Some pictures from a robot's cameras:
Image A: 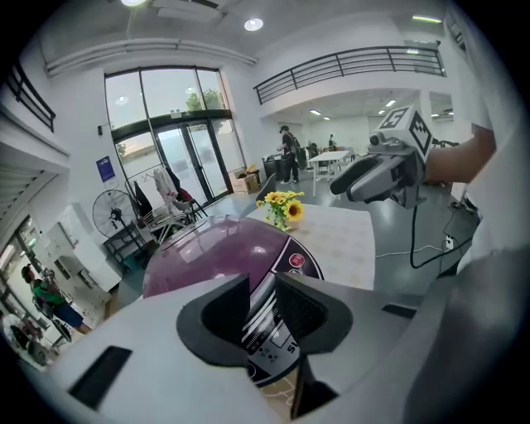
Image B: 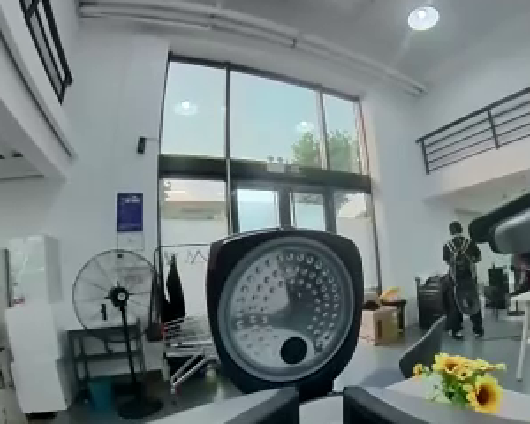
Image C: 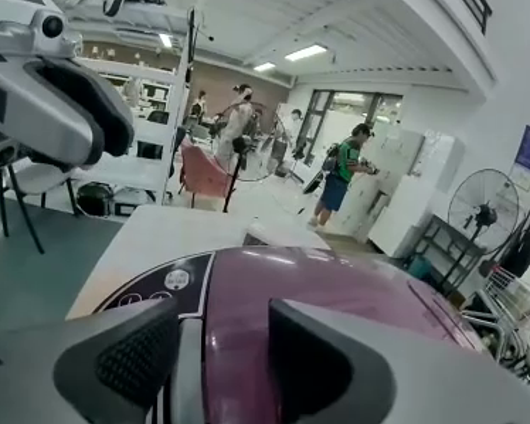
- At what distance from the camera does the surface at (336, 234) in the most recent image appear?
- approximately 3.26 m
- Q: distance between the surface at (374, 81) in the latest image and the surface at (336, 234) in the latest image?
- approximately 3.12 m
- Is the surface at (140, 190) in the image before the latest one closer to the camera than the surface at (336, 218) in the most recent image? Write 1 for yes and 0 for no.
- 1
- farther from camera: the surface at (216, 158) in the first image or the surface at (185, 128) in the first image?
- the surface at (216, 158) in the first image
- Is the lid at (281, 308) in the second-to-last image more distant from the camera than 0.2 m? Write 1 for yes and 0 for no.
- 1
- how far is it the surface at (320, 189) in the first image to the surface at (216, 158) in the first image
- approximately 3.17 m
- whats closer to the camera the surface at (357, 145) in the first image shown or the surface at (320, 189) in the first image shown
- the surface at (320, 189) in the first image shown
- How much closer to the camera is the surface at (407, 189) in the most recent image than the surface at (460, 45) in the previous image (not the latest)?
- 1.47 m
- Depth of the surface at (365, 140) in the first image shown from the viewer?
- approximately 3.59 m
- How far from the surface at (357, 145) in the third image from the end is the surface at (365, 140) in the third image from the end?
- approximately 0.40 m
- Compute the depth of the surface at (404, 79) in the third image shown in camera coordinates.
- approximately 3.08 m
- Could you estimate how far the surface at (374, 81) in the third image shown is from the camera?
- approximately 3.72 m
